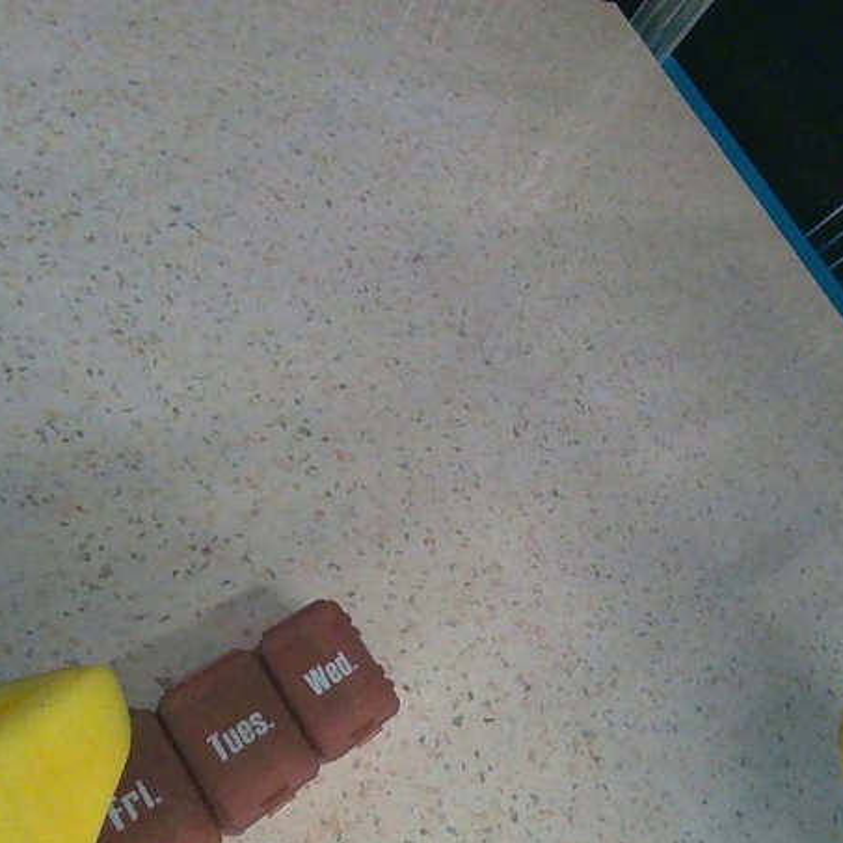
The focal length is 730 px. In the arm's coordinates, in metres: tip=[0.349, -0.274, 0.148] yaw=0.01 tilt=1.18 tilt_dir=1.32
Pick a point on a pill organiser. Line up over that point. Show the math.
Pill organiser: at (257, 728)
Spot straight below the gripper: (233, 827)
Offset right in the image ≈ 0.001 m
Offset up in the image ≈ 0.022 m
Image right, in the arm's axes = (cos(yaw), sin(yaw)) = (cos(0.01), sin(0.01)) = (1.000, 0.010)
Image up, in the arm's axes = (-sin(yaw), cos(yaw)) = (-0.010, 1.000)
Move = offset right × image right + offset up × image up = 0.001 × (1.000, 0.010) + 0.022 × (-0.010, 1.000) = (0.001, 0.022) m
Goal = tip + move = (0.349, -0.274) + (0.001, 0.022) = (0.350, -0.252) m
Distance to move = √(0.001² + 0.022²) = 0.022 m
Lined up before moving (within 0.02 m)? 0.022 ≥ 0.02, so no
